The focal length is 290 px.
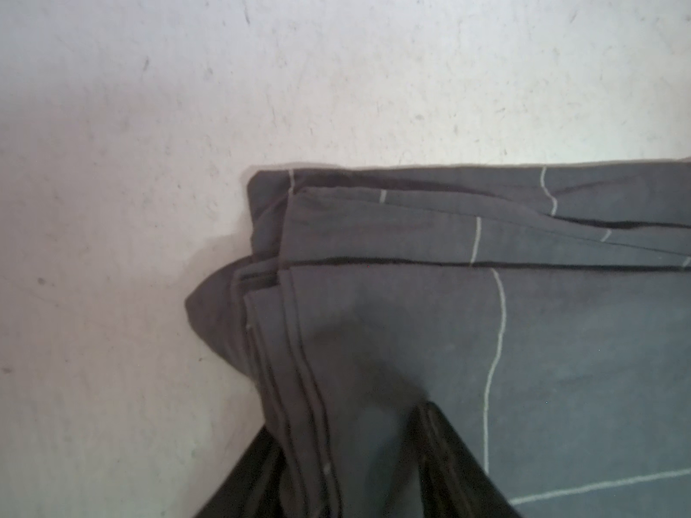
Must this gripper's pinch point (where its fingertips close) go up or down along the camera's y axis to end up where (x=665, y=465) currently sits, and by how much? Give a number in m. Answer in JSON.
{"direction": "down", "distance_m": 0.025}

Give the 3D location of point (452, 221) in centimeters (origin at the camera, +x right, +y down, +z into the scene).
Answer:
(3.7, -1.2, 9.7)

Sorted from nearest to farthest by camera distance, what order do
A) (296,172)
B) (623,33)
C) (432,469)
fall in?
(432,469) → (296,172) → (623,33)

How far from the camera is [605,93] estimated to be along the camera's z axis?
11.5 cm

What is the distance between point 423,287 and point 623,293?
0.250 ft

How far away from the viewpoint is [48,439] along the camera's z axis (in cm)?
8.9

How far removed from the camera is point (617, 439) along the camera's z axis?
104 mm

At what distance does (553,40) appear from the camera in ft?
0.36

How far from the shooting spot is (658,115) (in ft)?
0.39

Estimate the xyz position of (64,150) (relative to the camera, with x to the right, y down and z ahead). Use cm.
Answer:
(-8.1, -3.0, 8.7)

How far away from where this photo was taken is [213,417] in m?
0.10

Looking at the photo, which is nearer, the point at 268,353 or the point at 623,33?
the point at 268,353

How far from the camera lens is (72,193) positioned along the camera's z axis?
0.286 feet

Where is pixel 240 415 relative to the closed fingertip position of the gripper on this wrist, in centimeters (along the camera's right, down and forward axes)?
(-3.8, -0.1, 0.1)

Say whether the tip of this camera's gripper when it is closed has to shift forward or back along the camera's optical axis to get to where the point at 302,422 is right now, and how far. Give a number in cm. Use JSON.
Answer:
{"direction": "back", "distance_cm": 2.1}

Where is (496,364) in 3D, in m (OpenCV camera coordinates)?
(0.052, 0.034, 0.098)

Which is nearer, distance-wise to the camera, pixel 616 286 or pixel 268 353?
pixel 268 353

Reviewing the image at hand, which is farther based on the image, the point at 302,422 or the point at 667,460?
the point at 667,460

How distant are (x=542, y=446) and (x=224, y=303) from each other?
4.68 inches

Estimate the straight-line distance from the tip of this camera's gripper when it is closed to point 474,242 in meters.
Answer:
0.07

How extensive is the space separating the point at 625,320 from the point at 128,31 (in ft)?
0.62

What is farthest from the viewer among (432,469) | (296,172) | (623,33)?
(623,33)

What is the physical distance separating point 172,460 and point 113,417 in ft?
0.07

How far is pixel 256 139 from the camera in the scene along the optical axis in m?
0.10

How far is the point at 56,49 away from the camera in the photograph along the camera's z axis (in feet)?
0.28

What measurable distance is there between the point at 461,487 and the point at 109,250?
11.0 cm

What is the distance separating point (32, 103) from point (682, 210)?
0.23 meters
